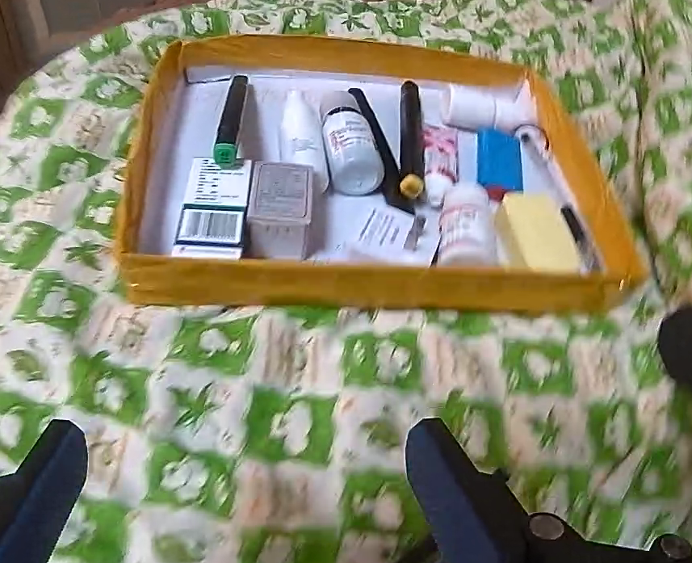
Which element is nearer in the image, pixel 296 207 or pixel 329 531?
pixel 329 531

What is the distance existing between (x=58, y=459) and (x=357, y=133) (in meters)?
0.267

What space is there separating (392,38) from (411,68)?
0.040 m

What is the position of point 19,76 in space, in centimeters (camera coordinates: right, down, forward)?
(-89.9, -60.6, 111.2)

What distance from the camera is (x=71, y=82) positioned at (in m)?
0.316

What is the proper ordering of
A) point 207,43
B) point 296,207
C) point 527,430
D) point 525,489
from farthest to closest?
point 207,43 > point 296,207 > point 527,430 > point 525,489

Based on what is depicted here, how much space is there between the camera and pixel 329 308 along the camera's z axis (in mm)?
271

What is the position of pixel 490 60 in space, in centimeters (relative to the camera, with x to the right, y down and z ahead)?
(13.3, -18.8, 39.2)

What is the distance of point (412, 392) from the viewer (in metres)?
0.248

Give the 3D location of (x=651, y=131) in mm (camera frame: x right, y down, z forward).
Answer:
(242, -113, 321)

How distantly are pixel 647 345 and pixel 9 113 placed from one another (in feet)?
1.589

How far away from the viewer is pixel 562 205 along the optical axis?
350 millimetres

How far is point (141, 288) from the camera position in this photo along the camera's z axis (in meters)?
0.242

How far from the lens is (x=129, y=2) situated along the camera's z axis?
3.330 ft

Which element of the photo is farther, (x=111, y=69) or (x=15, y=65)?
(x=15, y=65)

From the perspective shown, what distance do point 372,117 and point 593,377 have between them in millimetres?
233

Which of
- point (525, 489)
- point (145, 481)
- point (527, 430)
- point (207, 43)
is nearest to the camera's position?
point (145, 481)

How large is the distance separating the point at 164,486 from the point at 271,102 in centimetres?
28.7

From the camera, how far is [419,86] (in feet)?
1.337

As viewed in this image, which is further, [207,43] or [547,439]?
[207,43]

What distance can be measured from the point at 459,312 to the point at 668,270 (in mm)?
163

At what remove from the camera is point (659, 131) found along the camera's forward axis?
0.314m

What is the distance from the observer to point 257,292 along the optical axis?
0.251 meters
